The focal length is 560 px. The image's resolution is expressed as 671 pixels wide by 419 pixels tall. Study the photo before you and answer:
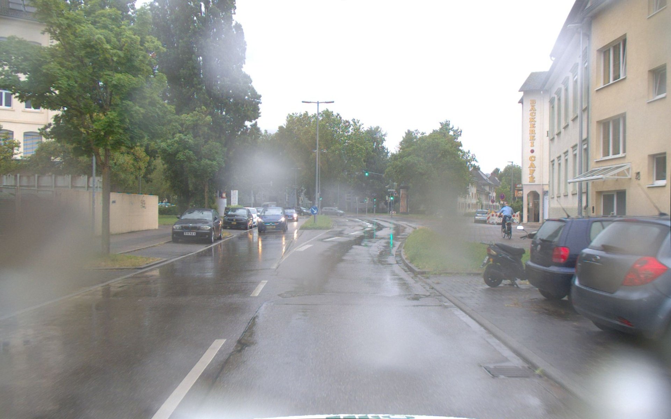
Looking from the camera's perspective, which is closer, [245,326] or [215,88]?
[245,326]

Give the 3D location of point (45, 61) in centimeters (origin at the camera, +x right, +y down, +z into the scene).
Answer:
(-676, -315, 1289)

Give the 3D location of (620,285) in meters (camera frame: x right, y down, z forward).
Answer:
(2.98, 0.80, 6.00)

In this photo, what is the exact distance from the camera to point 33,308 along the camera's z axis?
875 cm

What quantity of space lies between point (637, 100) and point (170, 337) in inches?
712

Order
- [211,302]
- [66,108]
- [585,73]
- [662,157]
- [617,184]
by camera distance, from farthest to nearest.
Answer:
[585,73]
[617,184]
[662,157]
[66,108]
[211,302]

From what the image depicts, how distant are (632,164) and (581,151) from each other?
5806mm

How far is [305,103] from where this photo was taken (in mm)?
40554

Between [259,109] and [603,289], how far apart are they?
55.7 meters

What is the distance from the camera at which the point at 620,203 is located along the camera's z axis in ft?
68.8

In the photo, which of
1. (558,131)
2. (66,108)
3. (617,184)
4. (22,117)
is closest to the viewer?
(66,108)

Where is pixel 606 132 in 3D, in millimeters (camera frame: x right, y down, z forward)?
(10372, -2727, 22065)

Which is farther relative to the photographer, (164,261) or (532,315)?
(164,261)

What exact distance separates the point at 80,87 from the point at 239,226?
23.2m

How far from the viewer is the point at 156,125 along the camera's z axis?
17024 millimetres

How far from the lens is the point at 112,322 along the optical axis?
1521 cm

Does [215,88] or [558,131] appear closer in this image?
[558,131]

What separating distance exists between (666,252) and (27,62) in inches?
525

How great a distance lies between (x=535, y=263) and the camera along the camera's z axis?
30.0ft

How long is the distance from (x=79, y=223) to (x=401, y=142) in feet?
184

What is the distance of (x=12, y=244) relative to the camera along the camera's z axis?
1786 cm

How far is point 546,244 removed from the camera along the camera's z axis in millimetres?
8962

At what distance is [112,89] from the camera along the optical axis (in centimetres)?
1402
